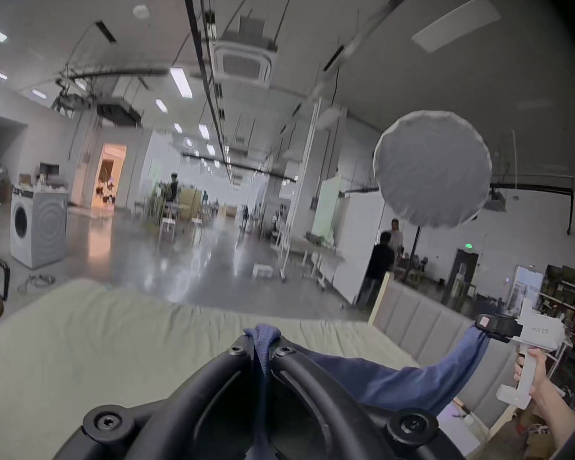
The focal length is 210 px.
[request] Say the depth of the point at (405,346). No need to be exact. Tell me briefly.
[reply] About 103cm.
[request] Camera distance of the point at (364,313)? No need to be exact. Tell me briefly.
[reply] Somewhere near 297cm.
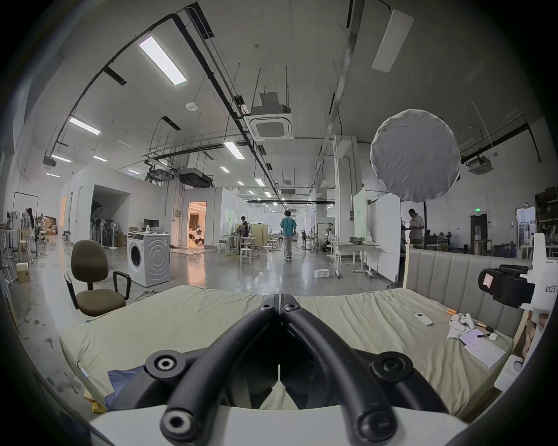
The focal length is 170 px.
[request] Say the depth of the point at (155,226). No need to be exact. Tell me briefly.
[reply] About 614cm.
[request] Camera distance of the point at (211,97)? No need to be exact. Tell me briefly.
[reply] Somewhere near 409cm.
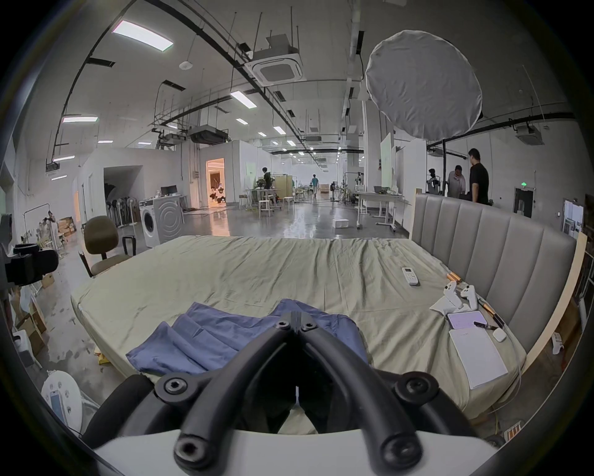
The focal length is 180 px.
[request] Say the depth of the point at (257,213). No need to be exact. Tell me briefly.
[reply] About 546cm.
[request] Camera distance of the point at (270,316)? No need to be exact. Tell me briefly.
[reply] Somewhere near 48cm.
